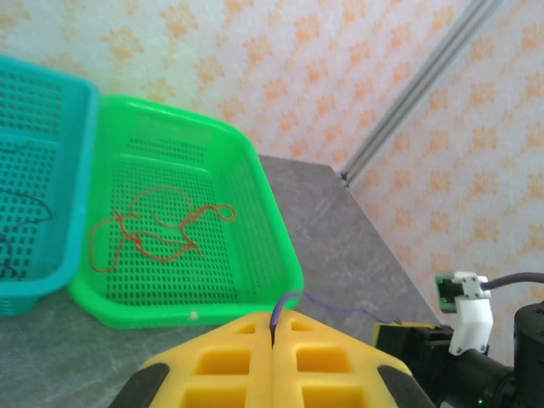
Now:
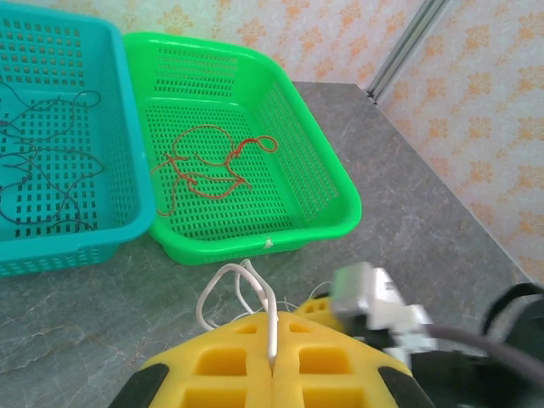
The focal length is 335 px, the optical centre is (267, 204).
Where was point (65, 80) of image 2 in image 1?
[39, 128]
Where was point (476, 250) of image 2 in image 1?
hidden
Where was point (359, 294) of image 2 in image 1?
moved
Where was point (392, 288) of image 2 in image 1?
hidden
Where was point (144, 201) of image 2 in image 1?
[68, 256]
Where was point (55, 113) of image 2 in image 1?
[20, 157]
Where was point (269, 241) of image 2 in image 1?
[193, 313]
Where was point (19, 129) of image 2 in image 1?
out of view
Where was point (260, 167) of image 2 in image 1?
[216, 234]
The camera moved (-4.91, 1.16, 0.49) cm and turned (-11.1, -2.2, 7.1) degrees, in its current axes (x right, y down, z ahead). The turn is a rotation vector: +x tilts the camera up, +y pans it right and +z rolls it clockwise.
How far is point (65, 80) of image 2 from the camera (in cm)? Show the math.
Same point in image 1: (39, 128)
Lens distortion: small
With the camera's turn undone = (39, 128) rotated by (11.1, 2.2, -7.1) degrees = (33, 89)
Shift in x = 33 - 65 = -32 px
Pixels from centre = 33 - 267 = -234 px
Depth = (focal length * move right - pixels from centre * move ahead) / shift = (335 * (-4.91) - (-234) * 0.49) / (-32) = (-1644.85 - (-114.66)) / (-32) = -1530.19 / (-32) = 47.8 cm
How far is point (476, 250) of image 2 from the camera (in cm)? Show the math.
Same point in image 1: hidden, so can't triangulate
Depth ≈ 60.4 cm
